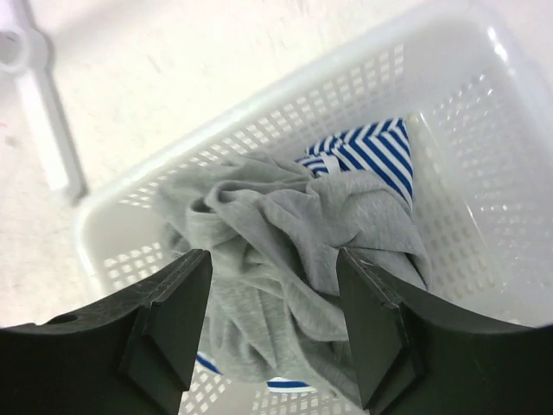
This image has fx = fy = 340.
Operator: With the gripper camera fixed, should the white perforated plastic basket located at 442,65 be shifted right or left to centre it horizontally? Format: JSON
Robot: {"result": "left"}
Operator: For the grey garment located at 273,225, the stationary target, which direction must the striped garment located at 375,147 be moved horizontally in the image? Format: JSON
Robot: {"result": "left"}
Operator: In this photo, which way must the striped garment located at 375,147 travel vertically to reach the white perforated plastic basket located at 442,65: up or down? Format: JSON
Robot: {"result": "up"}
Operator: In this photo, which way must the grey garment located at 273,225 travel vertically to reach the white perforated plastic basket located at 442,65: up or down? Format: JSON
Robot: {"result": "up"}
